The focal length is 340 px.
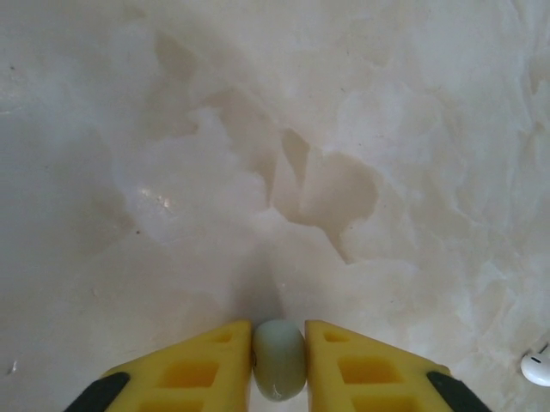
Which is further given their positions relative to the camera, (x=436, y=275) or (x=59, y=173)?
(x=436, y=275)

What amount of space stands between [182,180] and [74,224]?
0.079 ft

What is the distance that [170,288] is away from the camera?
0.08 m

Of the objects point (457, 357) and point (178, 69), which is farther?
point (457, 357)

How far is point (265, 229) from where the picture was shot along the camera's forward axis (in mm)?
91

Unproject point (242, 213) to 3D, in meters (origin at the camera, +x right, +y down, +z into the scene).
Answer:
(-0.008, 0.001, 0.087)

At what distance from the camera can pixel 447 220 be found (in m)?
0.13

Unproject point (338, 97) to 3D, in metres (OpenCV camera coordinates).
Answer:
(0.018, -0.031, 0.094)

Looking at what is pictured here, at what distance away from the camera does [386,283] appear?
4.58 inches

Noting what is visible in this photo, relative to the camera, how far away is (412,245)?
0.391 feet

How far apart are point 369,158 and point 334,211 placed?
2.0cm

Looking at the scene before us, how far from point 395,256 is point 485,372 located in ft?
0.31

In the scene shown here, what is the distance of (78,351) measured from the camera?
0.07m

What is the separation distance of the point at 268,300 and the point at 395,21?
9.0 centimetres

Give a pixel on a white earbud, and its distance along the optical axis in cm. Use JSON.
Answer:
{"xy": [537, 367], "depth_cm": 16.5}

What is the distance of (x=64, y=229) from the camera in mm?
69

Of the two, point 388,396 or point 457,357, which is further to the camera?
point 457,357

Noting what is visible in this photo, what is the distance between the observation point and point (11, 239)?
2.56 inches
